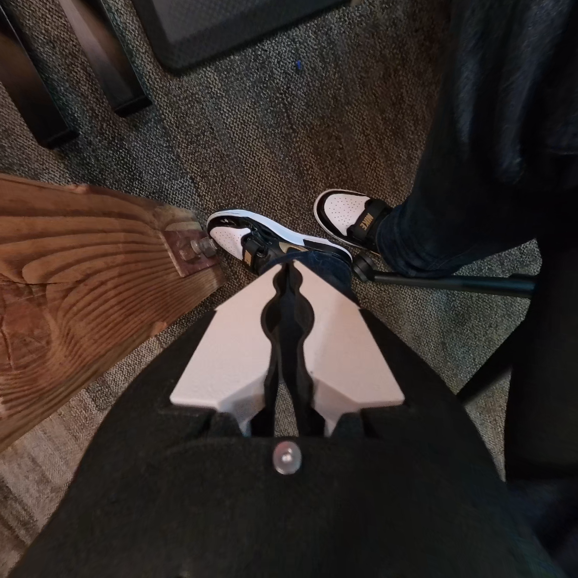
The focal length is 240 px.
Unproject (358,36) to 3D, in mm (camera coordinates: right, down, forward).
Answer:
(143, -522, 501)

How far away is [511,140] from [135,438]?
10.09 inches

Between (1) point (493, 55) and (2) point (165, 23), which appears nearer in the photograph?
(1) point (493, 55)

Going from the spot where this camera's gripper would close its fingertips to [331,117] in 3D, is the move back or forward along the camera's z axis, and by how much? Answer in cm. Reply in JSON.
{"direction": "forward", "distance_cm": 38.0}

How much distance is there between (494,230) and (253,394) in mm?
307

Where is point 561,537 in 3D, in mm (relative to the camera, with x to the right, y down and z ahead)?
(186, 169, 165)

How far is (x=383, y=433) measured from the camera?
57mm

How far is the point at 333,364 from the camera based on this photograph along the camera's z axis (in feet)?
0.240

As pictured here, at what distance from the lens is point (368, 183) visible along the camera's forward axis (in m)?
0.562

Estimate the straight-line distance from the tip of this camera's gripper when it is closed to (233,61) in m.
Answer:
0.590

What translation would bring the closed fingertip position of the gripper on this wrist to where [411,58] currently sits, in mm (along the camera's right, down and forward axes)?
(259, -471, 360)

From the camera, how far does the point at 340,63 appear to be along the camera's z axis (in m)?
0.510

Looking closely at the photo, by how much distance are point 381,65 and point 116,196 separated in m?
0.584

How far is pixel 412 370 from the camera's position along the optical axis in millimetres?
72

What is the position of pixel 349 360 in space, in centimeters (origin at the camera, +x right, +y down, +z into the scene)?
(1.9, 2.2, 7.4)

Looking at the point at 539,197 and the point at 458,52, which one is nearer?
the point at 458,52

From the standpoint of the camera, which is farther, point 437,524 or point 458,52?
point 458,52

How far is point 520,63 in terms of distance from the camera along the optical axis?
13.9 cm

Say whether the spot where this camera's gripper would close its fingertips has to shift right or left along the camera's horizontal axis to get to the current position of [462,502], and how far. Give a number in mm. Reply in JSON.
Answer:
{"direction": "right", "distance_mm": 31}

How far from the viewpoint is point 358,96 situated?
1.720ft

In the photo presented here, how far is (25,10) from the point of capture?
478mm

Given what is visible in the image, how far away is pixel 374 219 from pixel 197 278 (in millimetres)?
363

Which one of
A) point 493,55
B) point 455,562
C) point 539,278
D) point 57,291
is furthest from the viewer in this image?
point 539,278

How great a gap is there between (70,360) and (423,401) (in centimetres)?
22.6

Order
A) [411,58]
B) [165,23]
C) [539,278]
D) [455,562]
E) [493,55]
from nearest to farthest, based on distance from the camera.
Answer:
[455,562] < [493,55] < [539,278] < [165,23] < [411,58]

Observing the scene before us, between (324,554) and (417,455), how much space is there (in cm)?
2.7

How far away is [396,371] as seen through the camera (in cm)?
7.1
